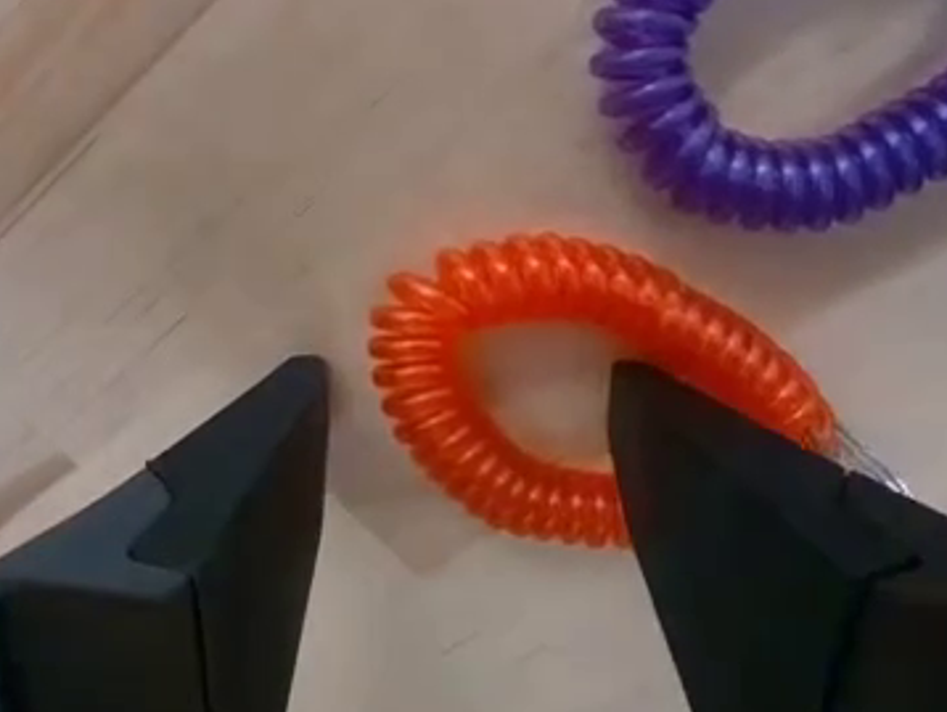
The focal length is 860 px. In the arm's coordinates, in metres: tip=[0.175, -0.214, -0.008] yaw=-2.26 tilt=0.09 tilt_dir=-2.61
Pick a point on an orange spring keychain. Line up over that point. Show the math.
Orange spring keychain: pixel (583, 387)
Going straight down, the gripper lands at: (485, 406)
Offset right in the picture ≈ 0.012 m
Offset up in the picture ≈ 0.002 m
Picture right, in the arm's axes = (cos(yaw), sin(yaw)) = (cos(-2.26), sin(-2.26)) = (-0.636, -0.772)
Picture up, in the arm's axes = (-sin(yaw), cos(yaw)) = (0.772, -0.636)
Move = offset right * picture right + offset up * picture up = 0.012 * (-0.636, -0.772) + 0.002 * (0.772, -0.636) = (-0.006, -0.011) m
Goal = tip + move = (0.175, -0.214) + (-0.006, -0.011) = (0.169, -0.225) m
Distance to move = sqrt((-0.006)^2 + (-0.011)^2) = 0.013 m
Lined up to begin with (within 0.02 m)? 0.013 < 0.02, so yes
